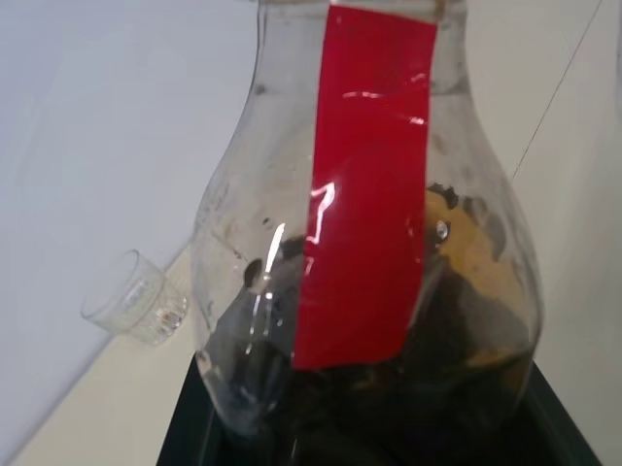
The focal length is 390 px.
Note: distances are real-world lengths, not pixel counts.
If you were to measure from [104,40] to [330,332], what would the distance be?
470 mm

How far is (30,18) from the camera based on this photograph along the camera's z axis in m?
0.37

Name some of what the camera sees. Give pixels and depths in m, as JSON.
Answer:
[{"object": "red label", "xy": [374, 185], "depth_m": 0.085}]

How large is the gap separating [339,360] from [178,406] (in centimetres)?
3.1

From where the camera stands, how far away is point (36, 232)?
40.1 cm

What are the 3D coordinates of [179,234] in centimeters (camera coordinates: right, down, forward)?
(-17.3, -0.1, 50.0)

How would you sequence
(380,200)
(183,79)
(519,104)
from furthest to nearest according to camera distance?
(183,79)
(519,104)
(380,200)

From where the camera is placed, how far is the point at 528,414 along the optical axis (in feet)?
0.22

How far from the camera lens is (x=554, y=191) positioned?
25.2 centimetres

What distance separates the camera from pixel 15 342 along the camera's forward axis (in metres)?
0.40

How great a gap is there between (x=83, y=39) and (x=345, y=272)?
46.5cm

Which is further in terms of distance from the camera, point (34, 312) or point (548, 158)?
point (34, 312)

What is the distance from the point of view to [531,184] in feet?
0.87

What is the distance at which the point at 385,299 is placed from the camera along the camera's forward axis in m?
0.07

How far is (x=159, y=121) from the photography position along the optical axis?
458 mm

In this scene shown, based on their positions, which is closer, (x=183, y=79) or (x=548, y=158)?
(x=548, y=158)

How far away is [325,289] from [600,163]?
0.27 meters

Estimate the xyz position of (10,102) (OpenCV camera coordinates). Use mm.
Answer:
(-298, -132, 373)
